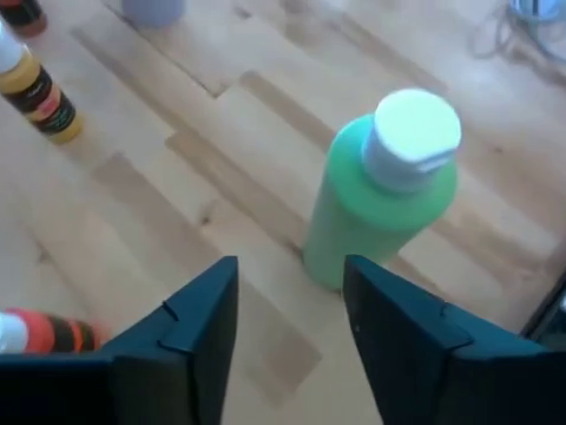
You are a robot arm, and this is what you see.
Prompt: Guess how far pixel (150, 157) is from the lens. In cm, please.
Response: 29.6 centimeters

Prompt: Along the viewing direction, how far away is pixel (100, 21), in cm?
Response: 34.2 centimeters

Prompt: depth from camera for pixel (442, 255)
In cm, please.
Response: 27.7 centimeters

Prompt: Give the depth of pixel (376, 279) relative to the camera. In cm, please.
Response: 8.9 centimeters

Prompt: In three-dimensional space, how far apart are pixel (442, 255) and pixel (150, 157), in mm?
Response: 231 millimeters

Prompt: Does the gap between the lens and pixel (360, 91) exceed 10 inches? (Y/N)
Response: Y

